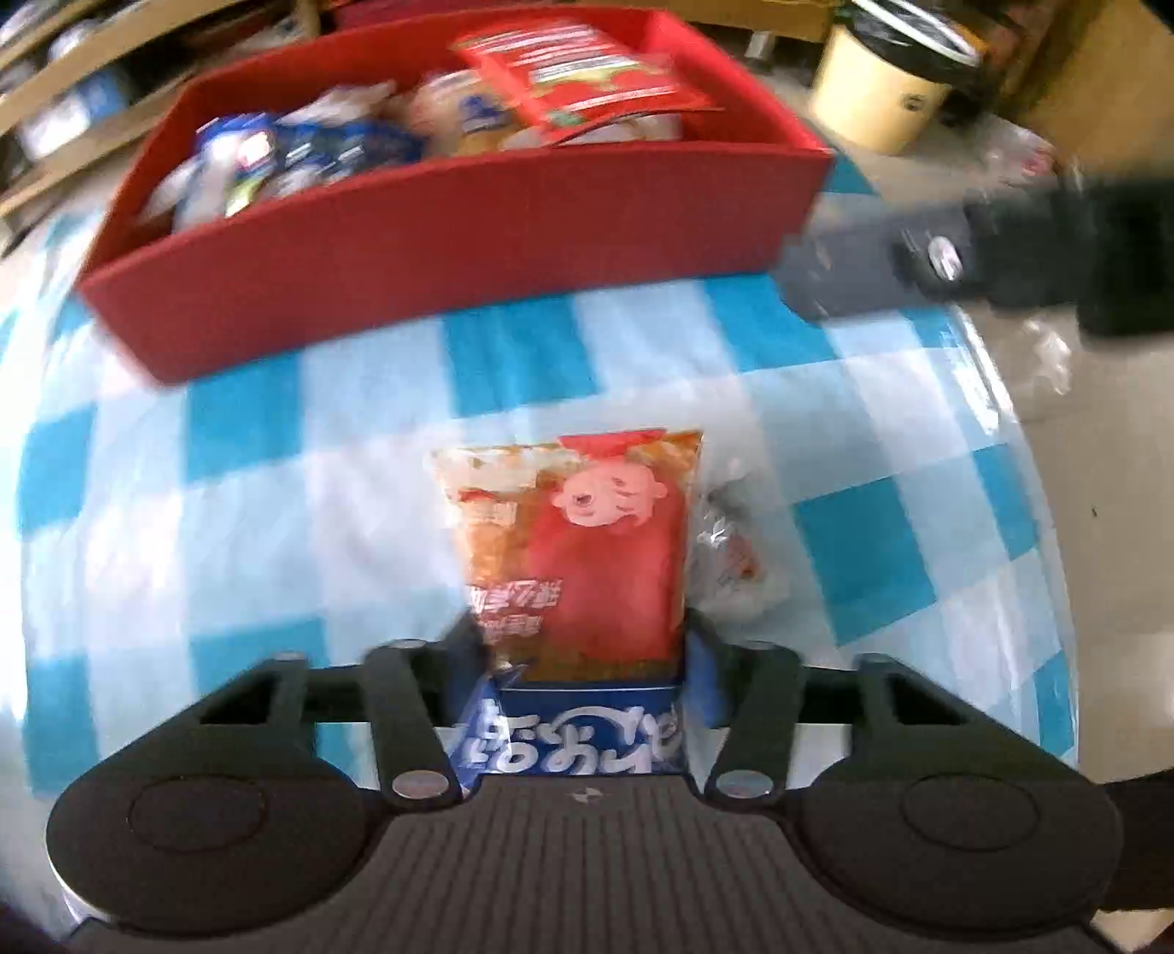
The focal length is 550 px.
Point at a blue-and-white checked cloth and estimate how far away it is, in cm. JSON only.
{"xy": [205, 528], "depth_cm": 14.6}
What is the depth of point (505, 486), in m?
0.127
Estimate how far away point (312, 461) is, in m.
0.159
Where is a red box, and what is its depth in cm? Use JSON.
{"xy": [417, 240], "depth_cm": 15.9}
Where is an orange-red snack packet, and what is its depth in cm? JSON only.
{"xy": [569, 531], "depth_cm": 12.5}
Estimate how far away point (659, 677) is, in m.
0.122
